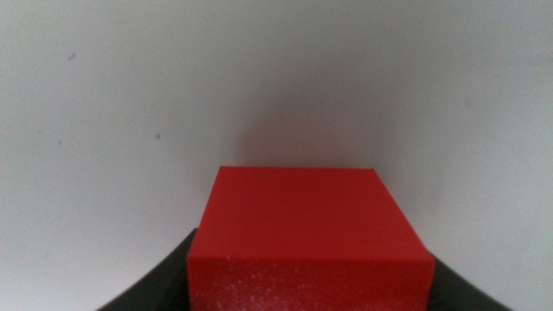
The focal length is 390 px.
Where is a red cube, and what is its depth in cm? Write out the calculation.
Pixel: (308, 233)
Endpoints: (194, 238), (419, 238)
Apparent size = 419 − 194 = 225 px
Real size ≈ 5.4 cm
Distance from the camera = focal length × real size / apparent size = 390 × 5.4 / 225 = 9.4 cm
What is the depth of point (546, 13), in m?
0.124
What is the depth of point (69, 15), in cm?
12.5
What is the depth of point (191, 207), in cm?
14.8
